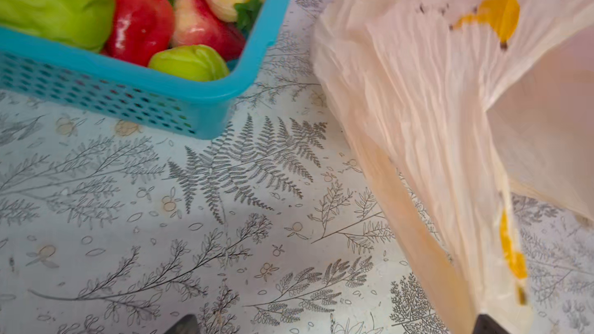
1. Tell me which way, left or right, the TCP should go for the teal basket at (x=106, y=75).
Hmm, left.
2. What vertical jog, in the gripper's frame, puts the fingertips in line with the plastic bag at (x=430, y=39) (inches)?
It's 3.1in up.
3. What move in the plane perpendicular to the gripper's axis makes the tool tip face the red strawberry at (x=199, y=29) head-on (inches)?
Adjust 4.9in left and 3.3in up.
4. Tell me how much farther the gripper must advance to line up with the plastic bag at (x=430, y=39). Report lengths in inches.
Something like 5.2in.
5. To center the gripper on the plastic bag at (x=430, y=39), go left or right?
Confirmed: right.
